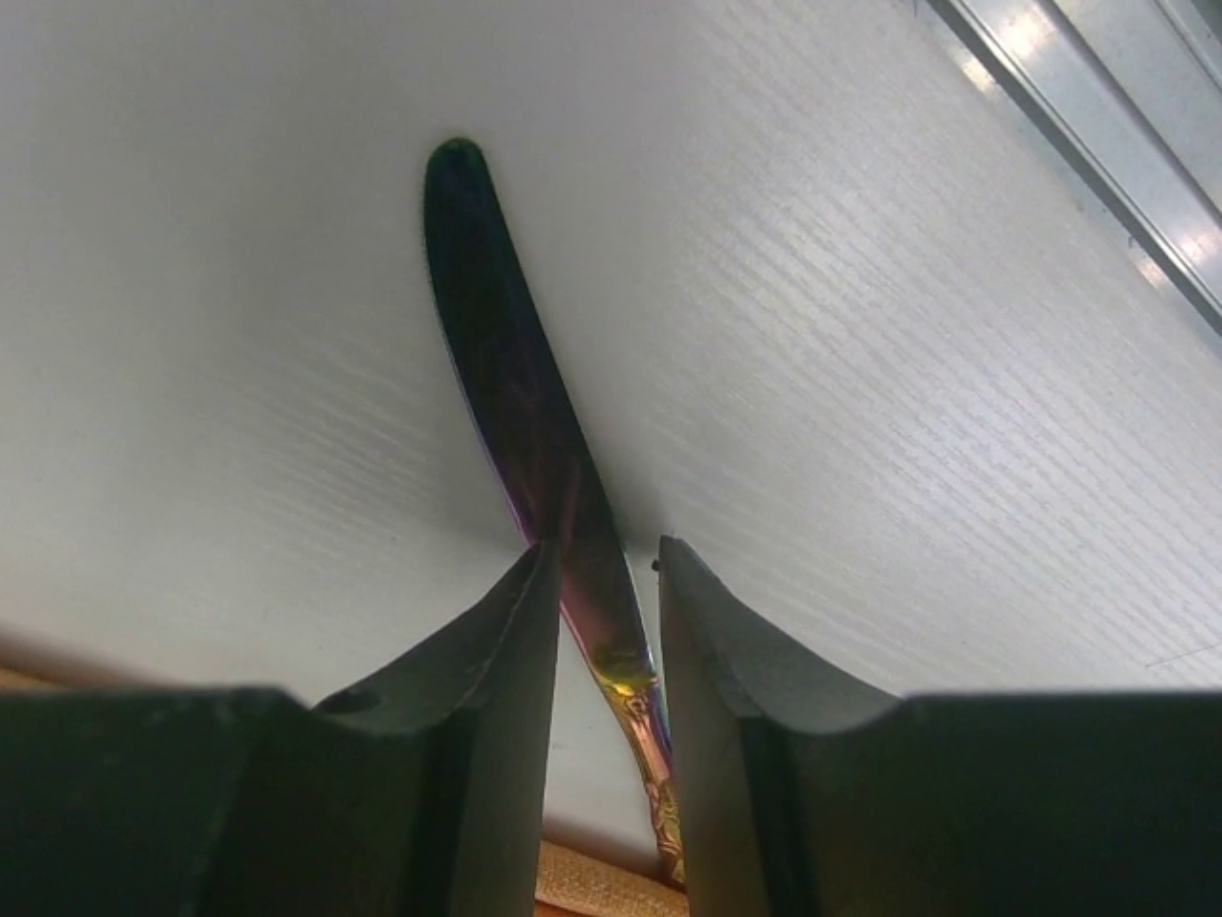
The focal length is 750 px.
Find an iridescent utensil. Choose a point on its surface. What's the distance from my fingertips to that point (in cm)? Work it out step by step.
Where the fingertips would meet: at (606, 556), depth ~ 14.9 cm
Iridescent utensil: at (506, 371), depth ~ 12.6 cm
Forward = object depth - fingertip depth = 12.6 - 14.9 = -2.3 cm
Right of the fingertips ~ -1.7 cm
Down from the fingertips ~ -3.4 cm
Distance = sqrt(forward**2 + right**2 + down**2) = sqrt((-2.3)**2 + (-1.7)**2 + (-3.4)**2) = 4.4 cm
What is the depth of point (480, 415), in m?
0.13
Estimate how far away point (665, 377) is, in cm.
13.1
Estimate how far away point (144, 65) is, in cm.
10.2
